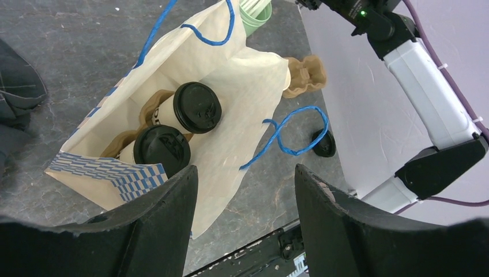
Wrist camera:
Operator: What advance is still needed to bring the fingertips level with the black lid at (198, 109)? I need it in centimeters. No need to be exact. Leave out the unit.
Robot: 22
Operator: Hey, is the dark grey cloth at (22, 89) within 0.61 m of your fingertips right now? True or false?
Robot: True.
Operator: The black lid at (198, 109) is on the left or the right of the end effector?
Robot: left
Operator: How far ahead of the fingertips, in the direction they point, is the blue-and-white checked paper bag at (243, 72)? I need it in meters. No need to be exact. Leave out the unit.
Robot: 0.24
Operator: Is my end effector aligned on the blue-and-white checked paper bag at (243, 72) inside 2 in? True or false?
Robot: False.
